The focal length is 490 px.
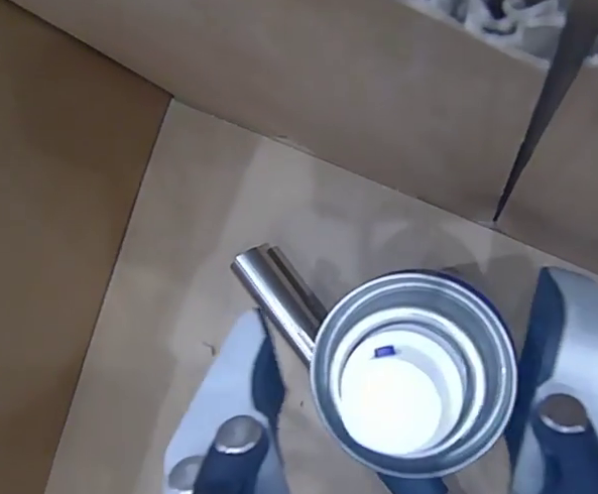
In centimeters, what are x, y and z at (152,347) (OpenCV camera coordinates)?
(-6.4, 4.7, 23.3)

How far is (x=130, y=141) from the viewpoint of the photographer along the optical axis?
209 millimetres

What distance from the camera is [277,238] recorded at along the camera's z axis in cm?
21.3

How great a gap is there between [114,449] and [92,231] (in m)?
0.102

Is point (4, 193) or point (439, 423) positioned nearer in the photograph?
point (439, 423)

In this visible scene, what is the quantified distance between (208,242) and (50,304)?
0.062 metres

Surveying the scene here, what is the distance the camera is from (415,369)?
0.316 feet

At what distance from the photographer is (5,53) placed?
0.153 m

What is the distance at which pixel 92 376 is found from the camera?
0.798 feet

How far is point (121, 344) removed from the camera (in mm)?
238

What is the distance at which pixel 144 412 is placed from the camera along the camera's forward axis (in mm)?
234

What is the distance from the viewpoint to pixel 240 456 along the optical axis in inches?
3.41

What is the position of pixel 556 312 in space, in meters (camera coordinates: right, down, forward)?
(0.054, 0.015, 0.095)

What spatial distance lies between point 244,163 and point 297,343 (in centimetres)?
8.1

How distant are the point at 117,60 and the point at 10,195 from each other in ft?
0.182

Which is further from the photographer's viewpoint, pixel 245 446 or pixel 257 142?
pixel 257 142

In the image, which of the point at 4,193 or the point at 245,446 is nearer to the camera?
the point at 245,446

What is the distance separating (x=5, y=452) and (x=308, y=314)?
0.139 m

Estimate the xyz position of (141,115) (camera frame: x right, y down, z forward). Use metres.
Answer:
(-0.059, -0.049, 0.208)

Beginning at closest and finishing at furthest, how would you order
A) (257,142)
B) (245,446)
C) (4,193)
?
(245,446)
(4,193)
(257,142)

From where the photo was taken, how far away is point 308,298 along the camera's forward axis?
19.6 centimetres

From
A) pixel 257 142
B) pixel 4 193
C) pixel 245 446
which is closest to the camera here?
pixel 245 446

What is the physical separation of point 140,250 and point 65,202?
4.6cm
